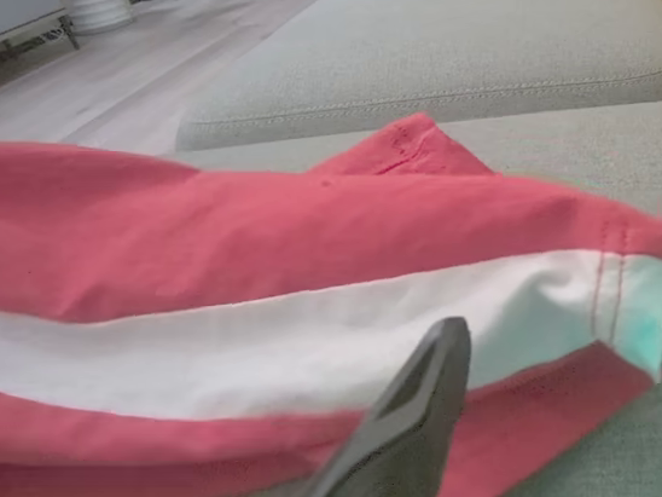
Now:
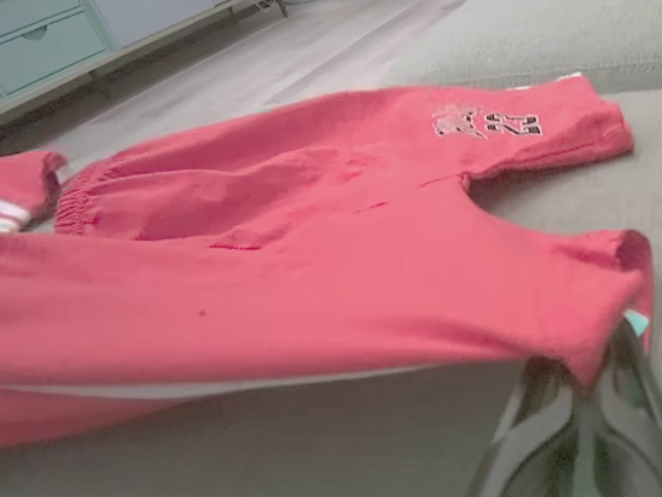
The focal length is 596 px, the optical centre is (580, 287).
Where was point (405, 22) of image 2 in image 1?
[219, 53]
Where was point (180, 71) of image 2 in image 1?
out of view
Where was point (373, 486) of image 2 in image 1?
out of view
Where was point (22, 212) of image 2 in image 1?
out of view
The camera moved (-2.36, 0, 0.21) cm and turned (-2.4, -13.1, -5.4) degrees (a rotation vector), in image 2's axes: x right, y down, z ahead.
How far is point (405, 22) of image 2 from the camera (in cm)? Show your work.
In image 1: (219, 53)
Lens distortion: small
Without the rotation = (219, 53) rotated by (2.4, 13.1, 5.4) degrees = (402, 24)
Parallax in x = 402 - 405 = -3 px, too small to triangulate
Depth ≈ 238.7 cm
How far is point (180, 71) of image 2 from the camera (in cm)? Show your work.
In image 1: out of view, so can't triangulate
Depth ≈ 236.7 cm
